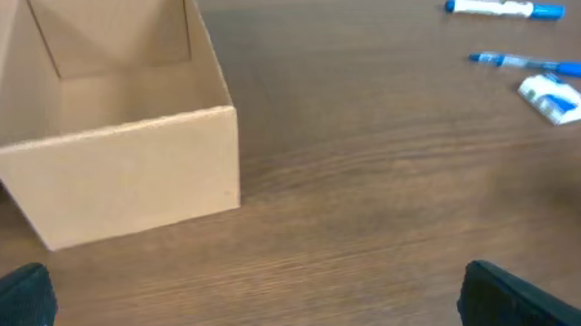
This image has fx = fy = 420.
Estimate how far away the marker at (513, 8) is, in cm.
50.6
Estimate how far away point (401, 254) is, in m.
0.289
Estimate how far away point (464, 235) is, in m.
0.302
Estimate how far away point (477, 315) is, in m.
0.089
